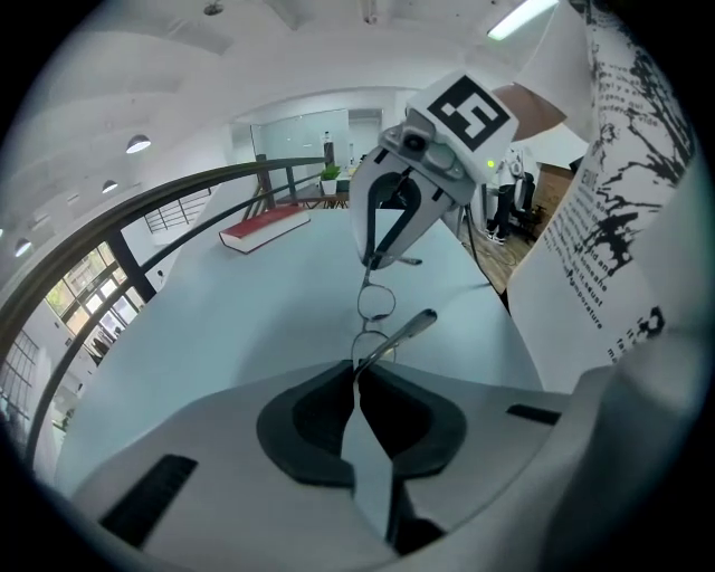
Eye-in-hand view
red book pixel: x=264, y=228
